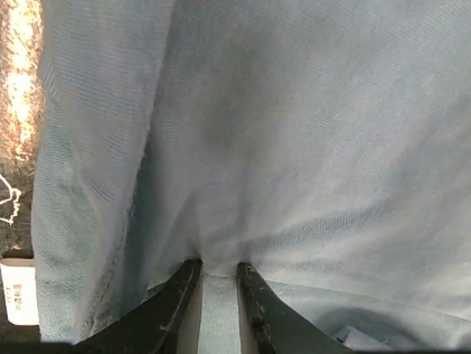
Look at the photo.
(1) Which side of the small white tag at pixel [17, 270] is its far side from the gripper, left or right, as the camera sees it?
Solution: Left.
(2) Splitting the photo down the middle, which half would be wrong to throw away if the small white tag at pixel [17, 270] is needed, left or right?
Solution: Left.
